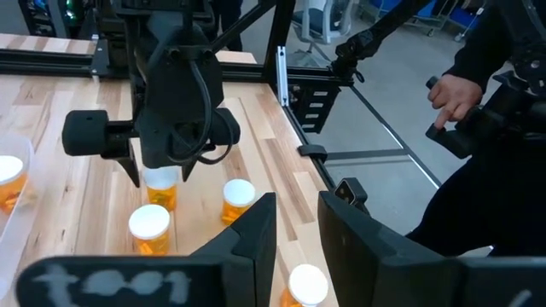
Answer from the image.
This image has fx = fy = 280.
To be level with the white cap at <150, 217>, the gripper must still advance 0.19 metres.
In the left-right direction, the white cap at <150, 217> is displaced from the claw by 0.16 metres left.
